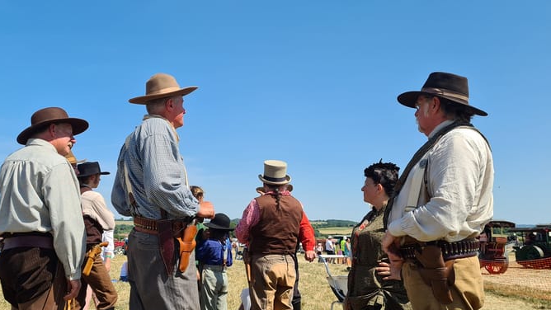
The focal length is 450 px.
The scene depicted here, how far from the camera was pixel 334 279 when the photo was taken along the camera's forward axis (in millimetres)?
5511

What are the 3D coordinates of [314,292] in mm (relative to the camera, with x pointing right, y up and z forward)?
(1005, -3544, 11711)

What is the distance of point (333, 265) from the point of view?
2417 cm

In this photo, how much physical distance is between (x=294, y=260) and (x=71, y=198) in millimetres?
3102

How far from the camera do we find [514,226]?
933 inches

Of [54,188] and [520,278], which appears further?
[520,278]

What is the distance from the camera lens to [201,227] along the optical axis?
5911mm

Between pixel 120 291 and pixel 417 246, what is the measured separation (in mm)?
9259

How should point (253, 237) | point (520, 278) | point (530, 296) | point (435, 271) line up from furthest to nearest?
point (520, 278)
point (530, 296)
point (253, 237)
point (435, 271)

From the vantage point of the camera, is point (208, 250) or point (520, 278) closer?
point (208, 250)

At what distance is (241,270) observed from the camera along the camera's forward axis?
60.6 ft

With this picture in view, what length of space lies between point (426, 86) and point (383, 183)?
172cm

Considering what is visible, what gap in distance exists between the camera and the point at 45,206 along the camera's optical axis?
3028mm

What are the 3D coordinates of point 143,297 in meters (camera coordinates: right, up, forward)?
(-0.87, -0.94, 2.95)

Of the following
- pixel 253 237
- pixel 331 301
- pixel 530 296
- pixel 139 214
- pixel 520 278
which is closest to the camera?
pixel 139 214

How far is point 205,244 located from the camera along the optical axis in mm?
5741

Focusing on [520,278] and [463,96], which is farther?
[520,278]

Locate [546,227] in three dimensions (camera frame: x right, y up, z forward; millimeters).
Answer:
(13599, -3635, 23371)

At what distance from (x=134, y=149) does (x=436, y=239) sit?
79.5 inches

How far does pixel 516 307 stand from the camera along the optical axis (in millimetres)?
10421

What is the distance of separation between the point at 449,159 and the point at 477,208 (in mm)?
395

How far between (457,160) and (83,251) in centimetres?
252

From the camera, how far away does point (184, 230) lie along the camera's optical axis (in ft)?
9.91
